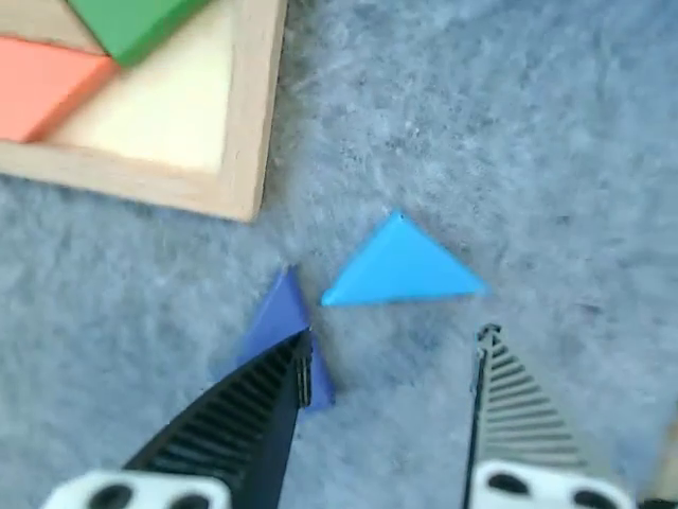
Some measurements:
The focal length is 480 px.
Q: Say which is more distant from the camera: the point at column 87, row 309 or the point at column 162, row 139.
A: The point at column 87, row 309 lies farther out.
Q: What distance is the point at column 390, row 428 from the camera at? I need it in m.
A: It's 0.166 metres away.
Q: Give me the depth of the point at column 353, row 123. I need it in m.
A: 0.128 metres from the camera.
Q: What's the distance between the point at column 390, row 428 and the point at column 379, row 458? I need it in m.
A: Somewhere around 0.014 metres.
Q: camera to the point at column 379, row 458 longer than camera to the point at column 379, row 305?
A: Yep.
